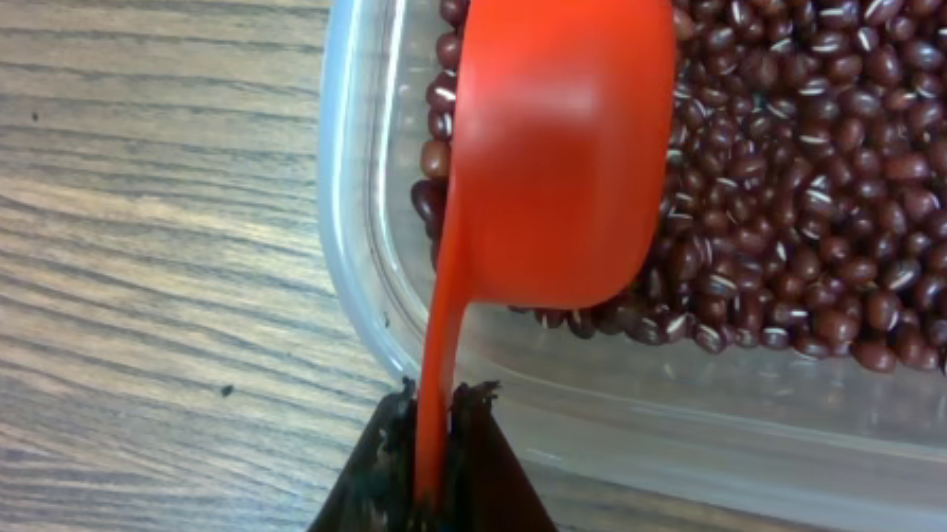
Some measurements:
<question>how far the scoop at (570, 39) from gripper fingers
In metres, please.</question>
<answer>Roughly 0.057 m.</answer>
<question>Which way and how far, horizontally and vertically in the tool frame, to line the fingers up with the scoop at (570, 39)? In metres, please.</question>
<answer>0.016 m to the right / 0.050 m up.</answer>
